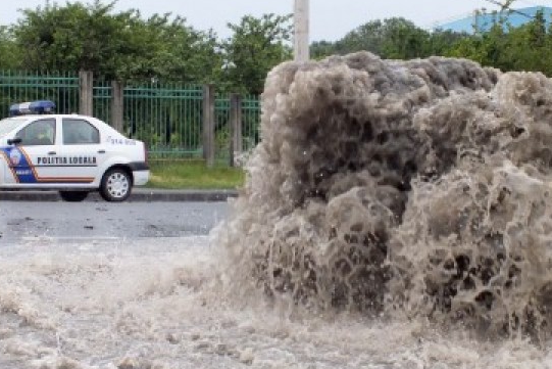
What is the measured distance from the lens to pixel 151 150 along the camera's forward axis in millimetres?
24456

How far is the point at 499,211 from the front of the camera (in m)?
5.31

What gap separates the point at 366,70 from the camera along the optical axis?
6.27m

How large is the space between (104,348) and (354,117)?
1935mm

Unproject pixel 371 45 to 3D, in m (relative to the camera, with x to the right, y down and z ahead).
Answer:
(7.17, -10.37, 79.68)

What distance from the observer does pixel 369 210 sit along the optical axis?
5.75 m

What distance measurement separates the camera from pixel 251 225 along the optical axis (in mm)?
6275

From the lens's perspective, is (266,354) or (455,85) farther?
(455,85)

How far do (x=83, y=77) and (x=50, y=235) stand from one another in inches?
522

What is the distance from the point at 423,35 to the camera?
117ft

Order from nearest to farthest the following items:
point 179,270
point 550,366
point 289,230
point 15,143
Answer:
1. point 550,366
2. point 289,230
3. point 179,270
4. point 15,143

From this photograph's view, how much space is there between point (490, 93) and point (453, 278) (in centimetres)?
115

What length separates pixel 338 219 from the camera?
228 inches

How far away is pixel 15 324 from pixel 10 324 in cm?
3

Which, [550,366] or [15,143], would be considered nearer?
[550,366]

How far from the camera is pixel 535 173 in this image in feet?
17.6

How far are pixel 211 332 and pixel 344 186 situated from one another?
1104mm

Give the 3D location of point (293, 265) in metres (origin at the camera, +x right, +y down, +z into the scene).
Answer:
(0.10, 0.45, 5.94)

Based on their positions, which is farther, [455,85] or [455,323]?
[455,85]

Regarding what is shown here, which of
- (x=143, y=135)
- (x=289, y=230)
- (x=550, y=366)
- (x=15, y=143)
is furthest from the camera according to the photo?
(x=143, y=135)

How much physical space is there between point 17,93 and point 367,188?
18807mm

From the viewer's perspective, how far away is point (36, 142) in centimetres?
1755

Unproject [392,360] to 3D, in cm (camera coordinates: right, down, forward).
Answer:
(54, 82, 498)
